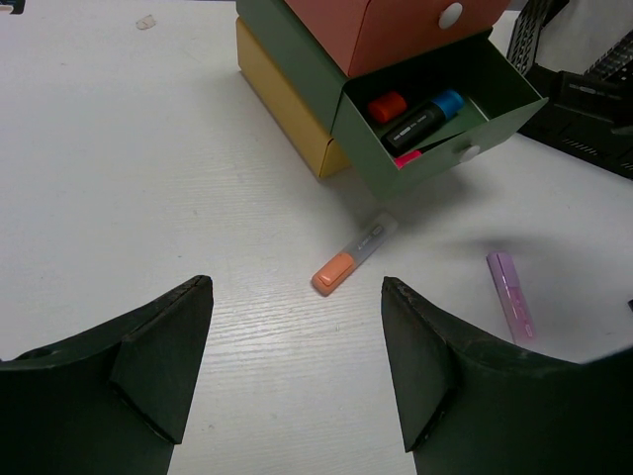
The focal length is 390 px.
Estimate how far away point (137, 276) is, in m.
0.378
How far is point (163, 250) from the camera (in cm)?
39.2
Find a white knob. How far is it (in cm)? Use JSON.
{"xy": [449, 17], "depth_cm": 31.2}
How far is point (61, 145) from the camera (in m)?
0.428
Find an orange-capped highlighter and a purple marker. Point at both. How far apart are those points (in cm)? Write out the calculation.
Orange-capped highlighter: at (383, 227), depth ≈ 42.6 cm
Purple marker: at (499, 261), depth ≈ 42.2 cm
Offset across the image ≈ 13.3 cm
Depth offset = 42.6 - 42.2 = 0.4 cm
Total distance = √(offset across the image² + depth offset²) = √(13.3² + 0.4²) = 13.3 cm
